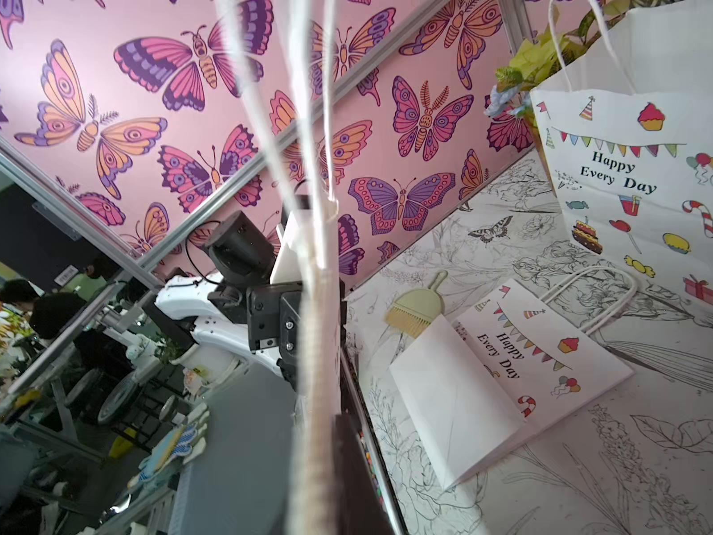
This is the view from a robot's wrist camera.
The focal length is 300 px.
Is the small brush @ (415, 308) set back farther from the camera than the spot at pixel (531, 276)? Yep.
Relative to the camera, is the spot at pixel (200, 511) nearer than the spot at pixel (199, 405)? Yep.
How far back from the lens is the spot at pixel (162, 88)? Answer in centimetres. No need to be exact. ~58 cm.
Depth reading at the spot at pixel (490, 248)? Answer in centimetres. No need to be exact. ~65 cm.
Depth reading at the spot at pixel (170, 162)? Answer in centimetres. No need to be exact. ~64 cm.
